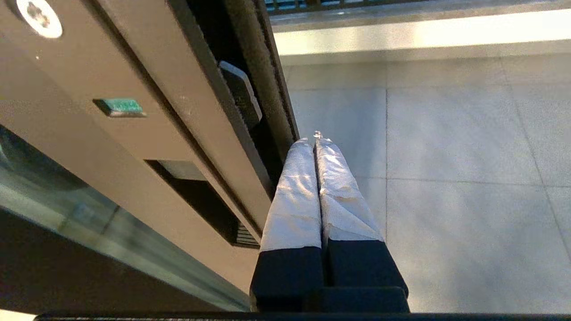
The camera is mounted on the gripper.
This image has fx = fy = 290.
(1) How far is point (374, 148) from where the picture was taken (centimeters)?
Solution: Approximately 137.1 cm.
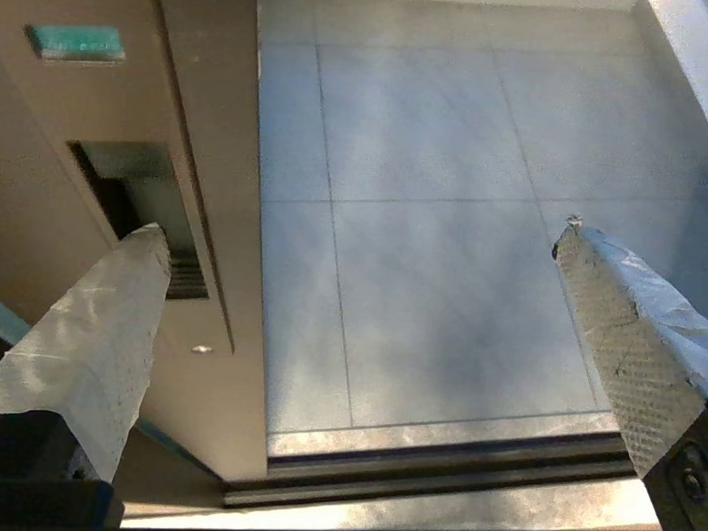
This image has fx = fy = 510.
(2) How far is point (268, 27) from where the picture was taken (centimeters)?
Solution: Approximately 159.4 cm.
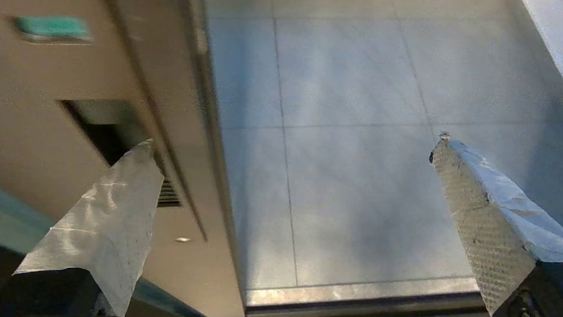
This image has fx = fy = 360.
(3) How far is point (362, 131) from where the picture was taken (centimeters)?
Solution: Approximately 139.7 cm.
